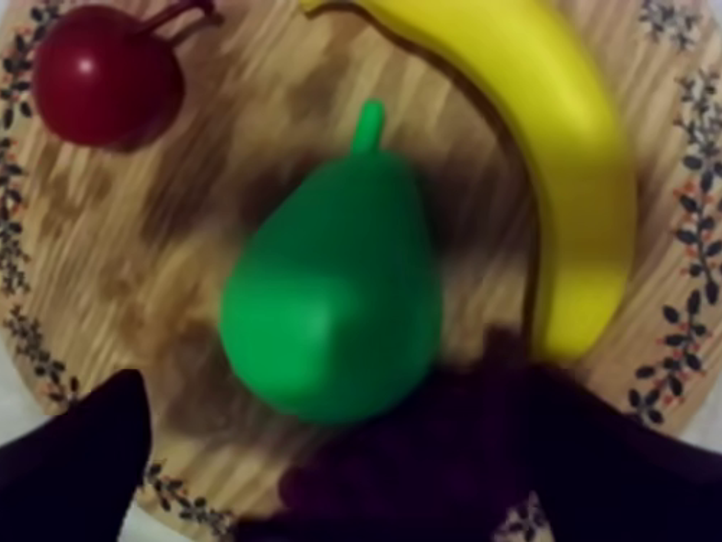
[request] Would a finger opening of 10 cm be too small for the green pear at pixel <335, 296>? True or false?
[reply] false
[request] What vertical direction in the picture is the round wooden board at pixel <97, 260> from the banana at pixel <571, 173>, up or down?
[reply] down
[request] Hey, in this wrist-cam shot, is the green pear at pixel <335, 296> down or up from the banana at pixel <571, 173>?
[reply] down
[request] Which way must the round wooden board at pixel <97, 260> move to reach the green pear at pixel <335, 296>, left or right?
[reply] right
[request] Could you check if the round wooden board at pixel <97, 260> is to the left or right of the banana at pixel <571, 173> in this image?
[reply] left
